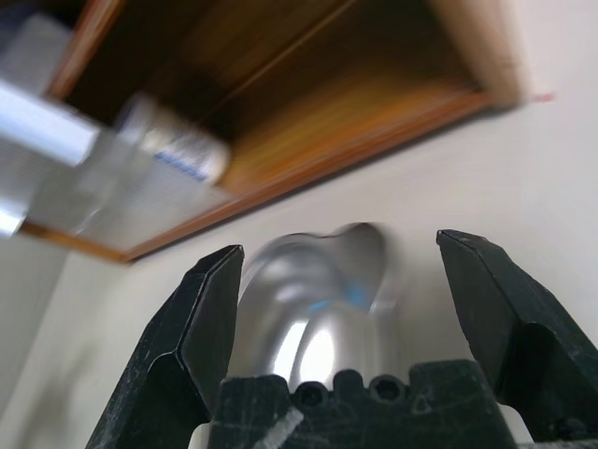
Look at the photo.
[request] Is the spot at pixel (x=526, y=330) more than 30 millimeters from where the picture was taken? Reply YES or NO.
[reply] YES
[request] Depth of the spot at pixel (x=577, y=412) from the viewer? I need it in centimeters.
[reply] Looks like 6 centimeters.
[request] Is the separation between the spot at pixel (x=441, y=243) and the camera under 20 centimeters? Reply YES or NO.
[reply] YES
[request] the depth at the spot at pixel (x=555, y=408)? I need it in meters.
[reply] I'd estimate 0.07 meters.
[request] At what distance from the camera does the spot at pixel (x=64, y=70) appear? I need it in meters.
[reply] Its depth is about 0.22 meters.
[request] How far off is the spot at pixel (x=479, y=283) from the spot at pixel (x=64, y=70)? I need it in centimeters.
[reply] Close to 25 centimeters.
